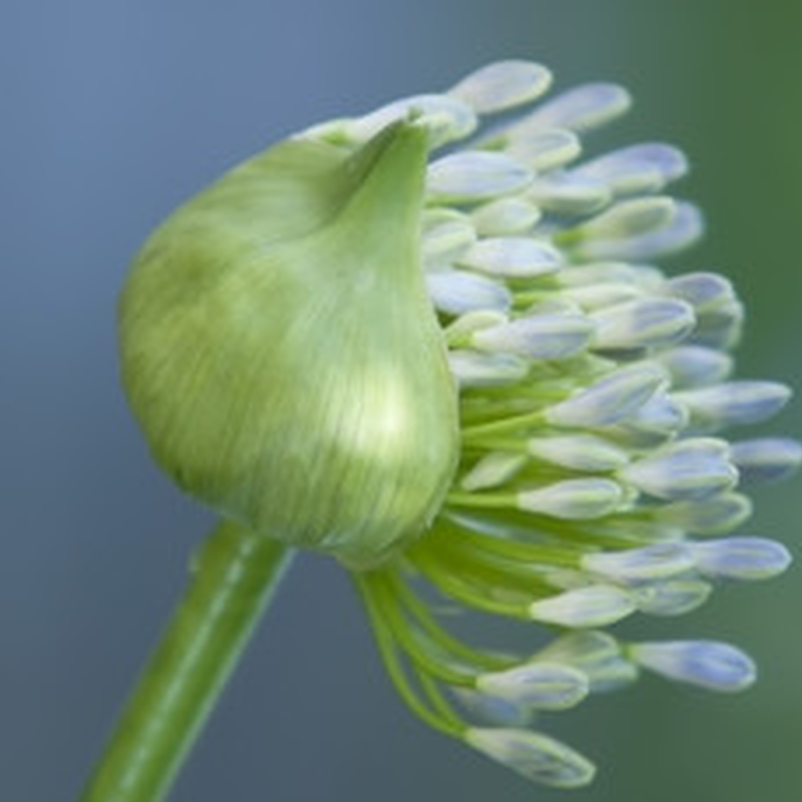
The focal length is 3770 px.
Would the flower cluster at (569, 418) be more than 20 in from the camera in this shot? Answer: No.
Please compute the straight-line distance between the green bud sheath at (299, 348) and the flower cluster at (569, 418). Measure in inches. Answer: 1.0 in.
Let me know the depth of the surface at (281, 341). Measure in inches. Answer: 10.0 in.
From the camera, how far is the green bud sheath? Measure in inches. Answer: 10.0 in.
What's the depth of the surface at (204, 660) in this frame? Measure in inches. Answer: 10.8 in.
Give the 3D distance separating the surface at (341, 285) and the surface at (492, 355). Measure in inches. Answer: 0.7 in.
